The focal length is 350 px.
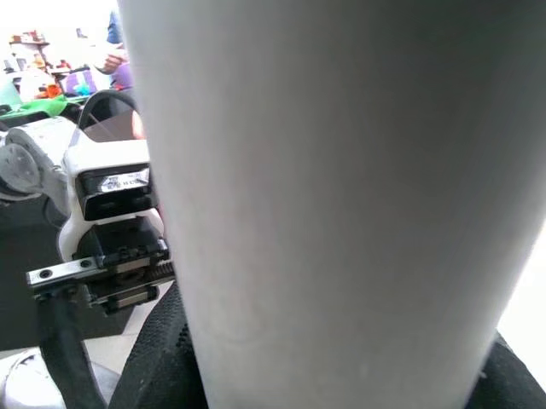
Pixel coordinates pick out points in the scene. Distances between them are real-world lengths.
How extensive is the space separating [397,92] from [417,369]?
46 millimetres

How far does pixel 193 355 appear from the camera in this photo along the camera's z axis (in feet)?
0.21

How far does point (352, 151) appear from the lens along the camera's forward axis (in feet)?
0.14

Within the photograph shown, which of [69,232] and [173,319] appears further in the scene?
[69,232]

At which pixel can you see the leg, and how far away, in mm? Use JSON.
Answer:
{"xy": [340, 204], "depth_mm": 45}

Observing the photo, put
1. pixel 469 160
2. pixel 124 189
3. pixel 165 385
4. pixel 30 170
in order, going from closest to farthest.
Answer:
1. pixel 469 160
2. pixel 165 385
3. pixel 124 189
4. pixel 30 170

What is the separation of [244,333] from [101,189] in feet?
0.51

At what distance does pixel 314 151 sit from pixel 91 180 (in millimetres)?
173

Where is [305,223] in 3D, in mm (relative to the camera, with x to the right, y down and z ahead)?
(5, 3, 46)

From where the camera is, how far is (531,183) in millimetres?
41

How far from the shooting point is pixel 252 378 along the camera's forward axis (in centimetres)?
6.0

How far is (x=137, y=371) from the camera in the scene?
2.38 inches

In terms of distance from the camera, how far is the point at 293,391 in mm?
60

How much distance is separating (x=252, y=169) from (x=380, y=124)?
16 mm

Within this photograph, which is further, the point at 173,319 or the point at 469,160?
the point at 173,319

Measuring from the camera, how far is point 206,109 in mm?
43

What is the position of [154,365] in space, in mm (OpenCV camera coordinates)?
(-21, 30, 62)

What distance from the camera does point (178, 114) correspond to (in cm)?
4.5
